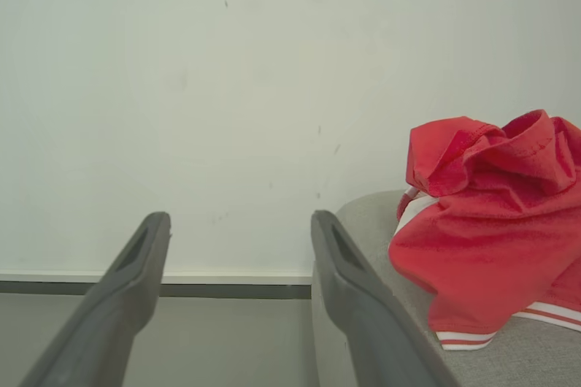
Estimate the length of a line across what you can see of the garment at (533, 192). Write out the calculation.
Physical size ≈ 17.2 cm
Edges: (532, 112), (536, 319)
Size in pixels = √((536 - 532)² + (319 - 112)²) = 207 px
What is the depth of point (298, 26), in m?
0.547
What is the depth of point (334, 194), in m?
0.670
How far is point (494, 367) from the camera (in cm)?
24.8
